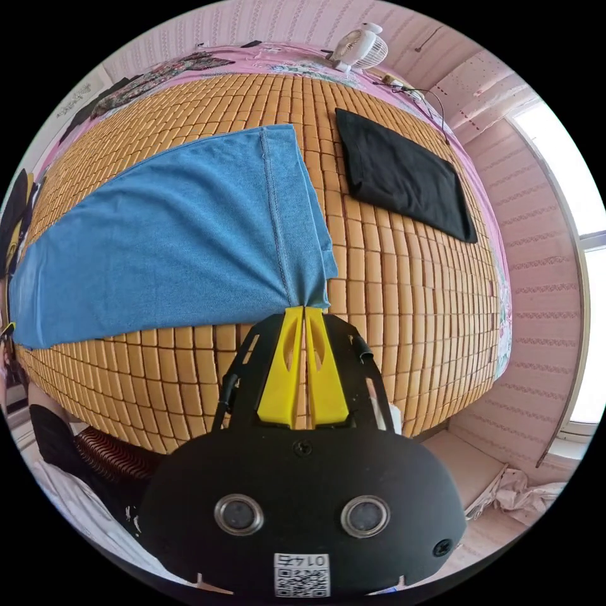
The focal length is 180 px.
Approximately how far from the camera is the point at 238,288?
0.532ft

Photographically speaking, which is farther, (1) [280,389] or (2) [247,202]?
(2) [247,202]

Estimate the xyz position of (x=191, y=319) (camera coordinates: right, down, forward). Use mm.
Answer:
(-116, 11, 162)

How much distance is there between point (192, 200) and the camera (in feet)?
0.488

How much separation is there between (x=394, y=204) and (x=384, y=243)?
0.058 m

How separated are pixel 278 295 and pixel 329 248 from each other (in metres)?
0.073

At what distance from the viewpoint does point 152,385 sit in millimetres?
154

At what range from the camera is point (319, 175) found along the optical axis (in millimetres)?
193

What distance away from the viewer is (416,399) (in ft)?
0.672

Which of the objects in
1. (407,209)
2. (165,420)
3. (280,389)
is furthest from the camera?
(407,209)

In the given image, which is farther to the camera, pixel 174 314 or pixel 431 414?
pixel 431 414

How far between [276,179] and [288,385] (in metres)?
0.200

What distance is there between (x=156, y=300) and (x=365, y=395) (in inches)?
8.21

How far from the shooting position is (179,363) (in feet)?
0.530

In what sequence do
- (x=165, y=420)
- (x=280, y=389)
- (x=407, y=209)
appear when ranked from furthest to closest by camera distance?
1. (x=407, y=209)
2. (x=165, y=420)
3. (x=280, y=389)

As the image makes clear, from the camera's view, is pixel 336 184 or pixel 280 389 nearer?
pixel 280 389

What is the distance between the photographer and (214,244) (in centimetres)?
15.6

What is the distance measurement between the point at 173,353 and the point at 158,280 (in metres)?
0.081

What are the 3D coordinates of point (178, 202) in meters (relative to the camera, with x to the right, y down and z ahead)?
(-0.138, -0.117, 0.145)

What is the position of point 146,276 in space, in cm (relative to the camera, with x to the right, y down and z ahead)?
(-17.2, -3.5, 14.7)

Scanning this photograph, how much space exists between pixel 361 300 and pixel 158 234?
9.55 inches

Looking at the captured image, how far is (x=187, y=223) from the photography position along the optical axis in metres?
0.150

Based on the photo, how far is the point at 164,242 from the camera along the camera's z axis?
149mm
